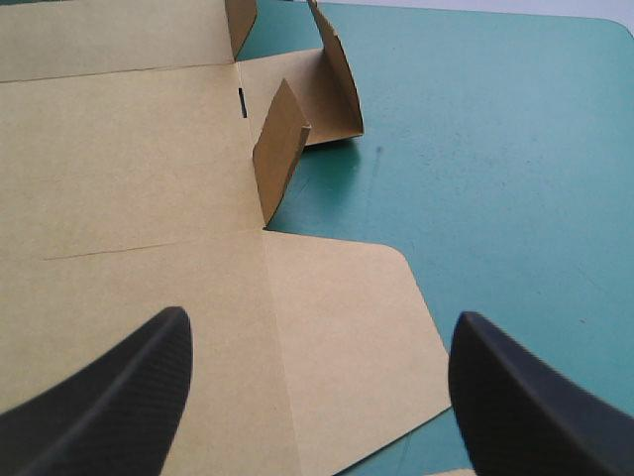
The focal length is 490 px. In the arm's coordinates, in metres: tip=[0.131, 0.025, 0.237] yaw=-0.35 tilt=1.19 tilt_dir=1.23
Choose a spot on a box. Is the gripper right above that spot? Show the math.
Box: at (129, 150)
Going straight down, the gripper lands: below the picture
Gap right in the picture ≈ -0.170 m
Gap up in the picture ≈ 0.289 m
Picture right, in the arm's axes = (cos(yaw), sin(yaw)) = (cos(-0.35), sin(-0.35)) = (0.939, -0.343)
Picture up, in the arm's axes = (-sin(yaw), cos(yaw)) = (0.343, 0.939)
Move = gap right * picture right + gap up * picture up = -0.170 * (0.939, -0.343) + 0.289 * (0.343, 0.939) = (-0.061, 0.330) m
Goal = tip + move = (0.131, 0.025) + (-0.061, 0.330) = (0.070, 0.355) m
Length of the move = sqrt((-0.061)^2 + 0.330^2) = 0.336 m
Lined up (within 0.02 m)? 0.336 >= 0.02, so no
